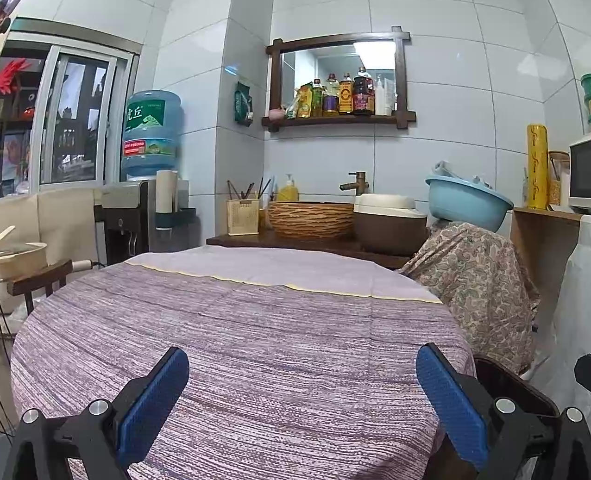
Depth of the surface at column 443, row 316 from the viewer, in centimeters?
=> Maybe 39.3 centimeters.
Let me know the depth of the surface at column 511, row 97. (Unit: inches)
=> I'd estimate 36.6 inches.
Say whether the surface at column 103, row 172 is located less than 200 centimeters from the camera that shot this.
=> Yes.
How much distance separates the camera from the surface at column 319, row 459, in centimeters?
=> Estimated at 15.7 centimeters.
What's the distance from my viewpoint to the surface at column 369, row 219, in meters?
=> The camera is 0.845 meters from the surface at column 369, row 219.
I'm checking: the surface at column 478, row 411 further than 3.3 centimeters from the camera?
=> Yes.
